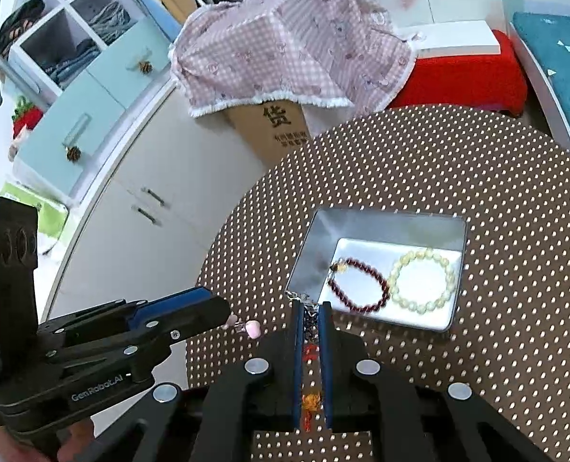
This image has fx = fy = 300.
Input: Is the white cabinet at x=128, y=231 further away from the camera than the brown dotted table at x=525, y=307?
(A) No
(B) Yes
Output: (B)
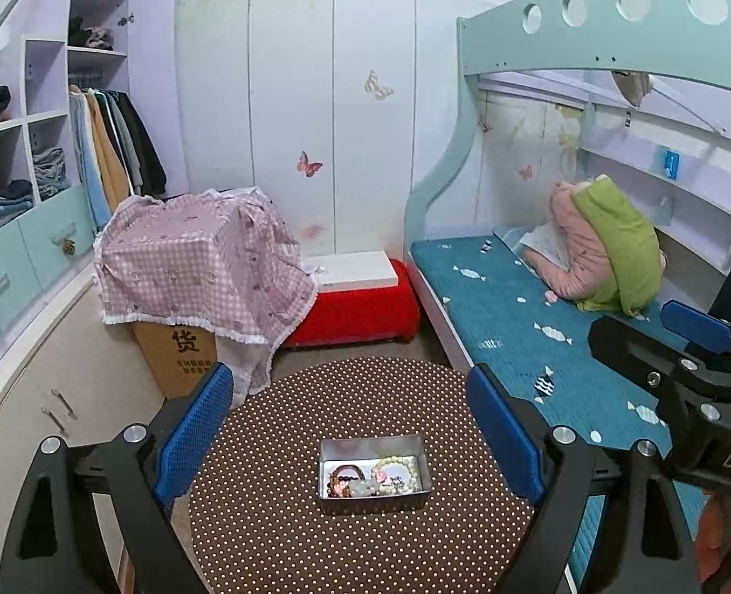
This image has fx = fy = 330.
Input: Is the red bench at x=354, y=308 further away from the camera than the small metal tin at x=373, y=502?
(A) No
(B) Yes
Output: (B)
